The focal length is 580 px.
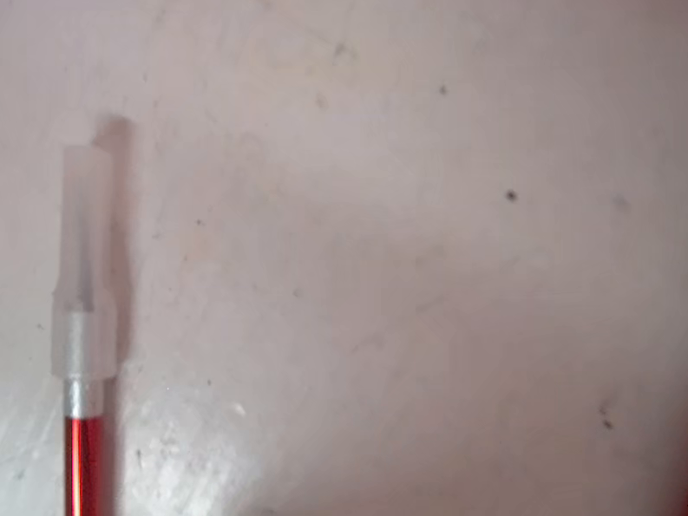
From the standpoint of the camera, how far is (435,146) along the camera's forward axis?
0.352 feet

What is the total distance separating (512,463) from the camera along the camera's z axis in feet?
0.348

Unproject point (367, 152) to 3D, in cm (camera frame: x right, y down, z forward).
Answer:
(0.3, -1.7, 10.8)

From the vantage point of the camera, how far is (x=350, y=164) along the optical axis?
108 millimetres

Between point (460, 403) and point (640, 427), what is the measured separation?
0.028 m

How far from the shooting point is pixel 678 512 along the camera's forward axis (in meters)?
0.104

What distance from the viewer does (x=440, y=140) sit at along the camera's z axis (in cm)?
10.7

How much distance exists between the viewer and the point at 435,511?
10.7 cm

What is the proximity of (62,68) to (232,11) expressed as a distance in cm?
3.5

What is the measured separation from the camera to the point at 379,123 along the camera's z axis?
0.108 metres

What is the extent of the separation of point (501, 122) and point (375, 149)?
20 millimetres

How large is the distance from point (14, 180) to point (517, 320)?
9.9 cm

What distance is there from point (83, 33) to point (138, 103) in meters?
0.017

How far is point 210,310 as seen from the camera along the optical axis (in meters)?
0.109

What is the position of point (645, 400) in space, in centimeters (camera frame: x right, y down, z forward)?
(4.7, 2.2, 10.5)

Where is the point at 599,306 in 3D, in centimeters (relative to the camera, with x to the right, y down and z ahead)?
(4.0, 0.8, 10.5)

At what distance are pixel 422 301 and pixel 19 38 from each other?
9.2 centimetres

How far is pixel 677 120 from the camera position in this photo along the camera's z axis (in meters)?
0.105
